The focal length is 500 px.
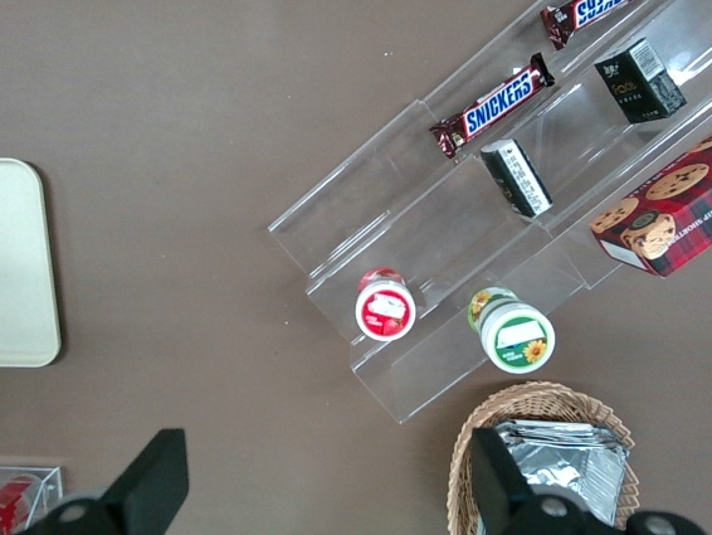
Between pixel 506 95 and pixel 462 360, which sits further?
pixel 462 360

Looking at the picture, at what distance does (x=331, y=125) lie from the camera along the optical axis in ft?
1.840

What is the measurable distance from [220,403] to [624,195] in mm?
516

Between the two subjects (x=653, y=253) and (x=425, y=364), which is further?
(x=425, y=364)

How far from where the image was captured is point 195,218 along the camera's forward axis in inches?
22.99

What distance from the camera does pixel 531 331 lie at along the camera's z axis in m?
0.366

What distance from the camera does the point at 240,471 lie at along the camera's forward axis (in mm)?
652

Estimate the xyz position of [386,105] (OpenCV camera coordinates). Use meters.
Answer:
(0.035, -0.182, 0.556)

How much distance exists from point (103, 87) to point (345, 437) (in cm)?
50.0

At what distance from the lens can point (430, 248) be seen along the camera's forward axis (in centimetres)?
59.1

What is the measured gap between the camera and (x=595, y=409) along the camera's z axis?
58.3 cm

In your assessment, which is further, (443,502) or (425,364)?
(443,502)

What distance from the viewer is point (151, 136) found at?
0.564 meters

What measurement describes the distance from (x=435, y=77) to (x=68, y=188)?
1.424 feet

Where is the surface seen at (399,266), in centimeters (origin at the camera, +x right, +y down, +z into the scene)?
(5.1, -0.2, 59.1)

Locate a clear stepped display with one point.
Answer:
(493, 214)

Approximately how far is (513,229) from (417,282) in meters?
0.127

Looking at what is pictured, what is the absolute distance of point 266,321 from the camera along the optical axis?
611 millimetres
